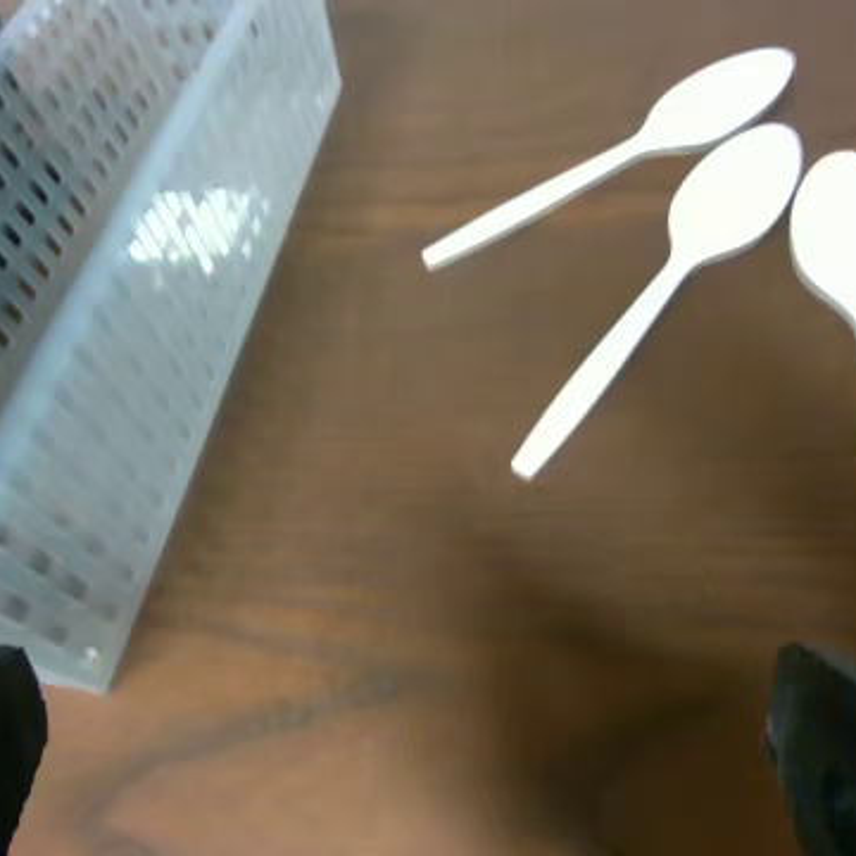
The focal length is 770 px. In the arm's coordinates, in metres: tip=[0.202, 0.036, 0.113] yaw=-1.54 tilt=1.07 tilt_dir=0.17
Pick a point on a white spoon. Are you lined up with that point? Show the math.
White spoon: pixel (716, 103)
Spot straight below the gripper: (512, 846)
Gap right in the picture ≈ 0.109 m
Gap up in the picture ≈ 0.271 m
Picture right, in the arm's axes = (cos(yaw), sin(yaw)) = (cos(-1.54), sin(-1.54)) = (0.031, -1.000)
Picture up, in the arm's axes = (-sin(yaw), cos(yaw)) = (1.000, 0.031)
Move = gap right × picture right + gap up × picture up = 0.109 × (0.031, -1.000) + 0.271 × (1.000, 0.031) = (0.274, -0.101) m
Target = tip + move = (0.202, 0.036) + (0.274, -0.101) = (0.476, -0.065) m
Distance to move = √(0.274² + (-0.101)²) = 0.292 m
Lined up (within 0.02 m)? 0.292 ≥ 0.02, so no
